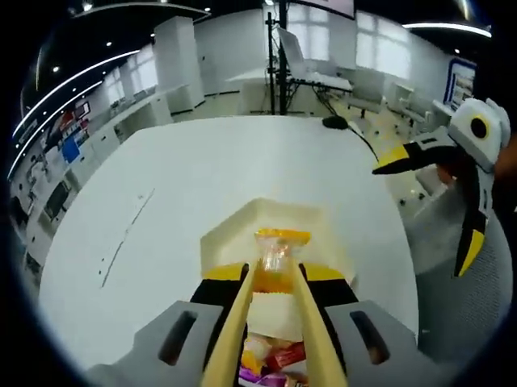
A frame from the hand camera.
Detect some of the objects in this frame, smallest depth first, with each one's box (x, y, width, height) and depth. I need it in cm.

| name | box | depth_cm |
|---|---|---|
| beige hexagonal tray | [200, 198, 155, 87] | 25.9 |
| white monitor | [278, 28, 29, 51] | 59.3 |
| white office chair | [346, 67, 39, 52] | 197.3 |
| white office chair | [385, 81, 29, 33] | 256.0 |

